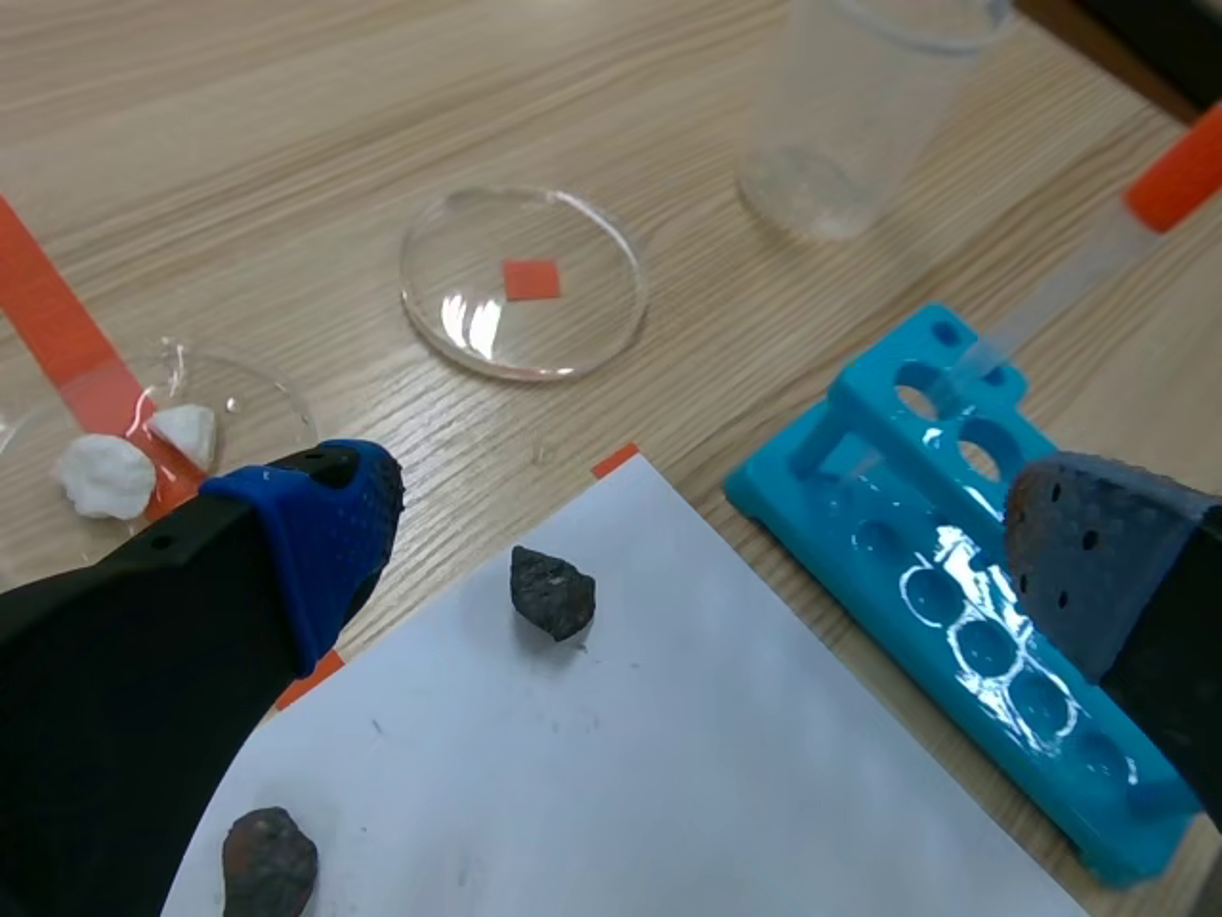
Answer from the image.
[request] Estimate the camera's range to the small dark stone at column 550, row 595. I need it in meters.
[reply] 0.209 meters
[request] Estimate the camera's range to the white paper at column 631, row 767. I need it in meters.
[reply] 0.207 meters
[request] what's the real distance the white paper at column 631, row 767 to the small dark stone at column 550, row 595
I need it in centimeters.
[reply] 5.2 centimeters
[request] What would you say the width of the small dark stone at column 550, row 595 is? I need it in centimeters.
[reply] 1.9 centimeters
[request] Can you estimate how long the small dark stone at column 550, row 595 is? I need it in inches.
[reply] 1.1 inches
